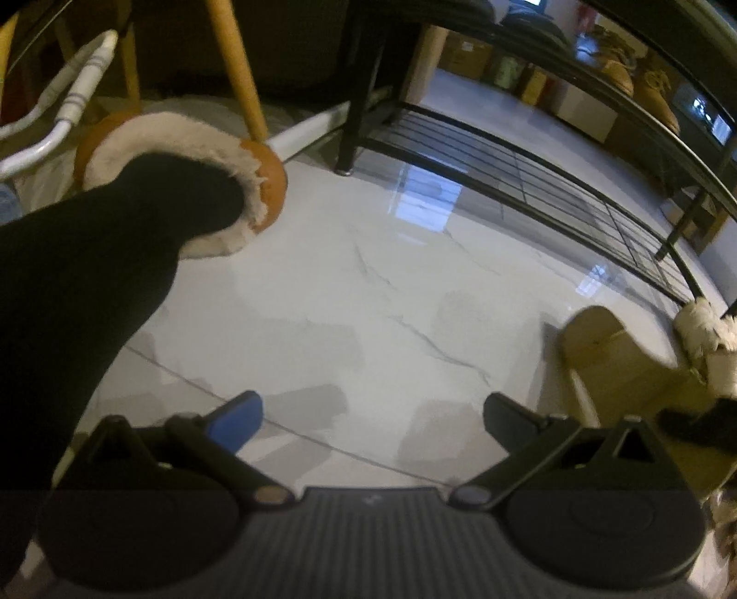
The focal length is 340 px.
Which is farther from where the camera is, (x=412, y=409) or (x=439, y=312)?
(x=439, y=312)

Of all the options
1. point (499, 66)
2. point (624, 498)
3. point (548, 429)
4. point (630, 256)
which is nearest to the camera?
point (624, 498)

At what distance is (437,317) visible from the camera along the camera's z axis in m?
0.304

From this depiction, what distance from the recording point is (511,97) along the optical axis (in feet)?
6.747

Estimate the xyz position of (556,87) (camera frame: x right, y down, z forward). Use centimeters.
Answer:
(155.1, -187.6, 205.9)

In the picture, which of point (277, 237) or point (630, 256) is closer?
point (277, 237)

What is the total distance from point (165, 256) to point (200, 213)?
67 millimetres

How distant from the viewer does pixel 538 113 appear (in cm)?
185.8

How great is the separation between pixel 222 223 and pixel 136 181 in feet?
0.303

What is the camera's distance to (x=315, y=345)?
25.4 cm

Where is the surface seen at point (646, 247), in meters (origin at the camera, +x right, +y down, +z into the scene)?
(0.719, -0.173, 0.658)

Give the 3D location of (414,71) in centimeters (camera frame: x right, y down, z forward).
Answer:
(9.4, -50.8, 58.1)

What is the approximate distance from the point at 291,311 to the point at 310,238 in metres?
0.098

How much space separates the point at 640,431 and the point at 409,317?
23.1 centimetres

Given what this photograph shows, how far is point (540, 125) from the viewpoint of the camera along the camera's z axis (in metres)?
1.389

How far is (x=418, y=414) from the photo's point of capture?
0.775 ft

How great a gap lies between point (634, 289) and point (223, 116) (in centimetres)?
81.1

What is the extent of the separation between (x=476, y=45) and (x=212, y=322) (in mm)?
2936

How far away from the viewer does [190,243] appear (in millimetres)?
268

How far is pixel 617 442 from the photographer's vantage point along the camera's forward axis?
0.222 feet

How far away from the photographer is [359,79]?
34.3 cm

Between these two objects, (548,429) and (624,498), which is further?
(548,429)

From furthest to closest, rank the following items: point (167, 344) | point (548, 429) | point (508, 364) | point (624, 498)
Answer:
1. point (508, 364)
2. point (167, 344)
3. point (548, 429)
4. point (624, 498)
